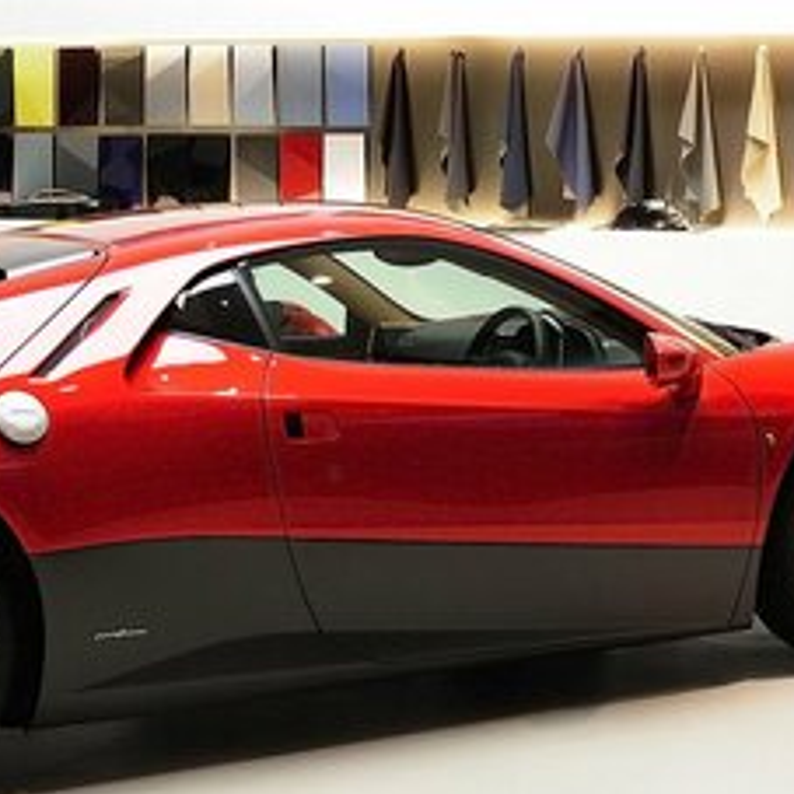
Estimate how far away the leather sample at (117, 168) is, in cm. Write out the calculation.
Endpoints: (122, 135), (118, 210)
Physical size ≈ 30.7 cm
Size in pixels = sqrt((122 - 118)^2 + (210 - 135)^2) = 75 px
Focal length ≈ 2540 px
Depth = focal length * physical size / size in pixels = 2540 * 30.7 / 75 = 1039.7 cm
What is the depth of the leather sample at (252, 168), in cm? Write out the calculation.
Endpoints: (256, 135), (256, 202)
Physical size ≈ 27.3 cm
Size in pixels = 202 - 135 = 67 px
Depth = focal length * physical size / size in pixels = 2540 * 27.3 / 67 = 1035.0 cm
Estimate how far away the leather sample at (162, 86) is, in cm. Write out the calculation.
Endpoints: (164, 45), (165, 128)
Physical size ≈ 33.5 cm
Size in pixels = sqrt((165 - 164)^2 + (128 - 45)^2) = 83 px
Depth = focal length * physical size / size in pixels = 2540 * 33.5 / 83 = 1025.2 cm
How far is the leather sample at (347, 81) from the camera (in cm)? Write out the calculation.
Endpoints: (347, 43), (347, 130)
Physical size ≈ 34.5 cm
Size in pixels = 130 - 43 = 87 px
Depth = focal length * physical size / size in pixels = 2540 * 34.5 / 87 = 1007.2 cm
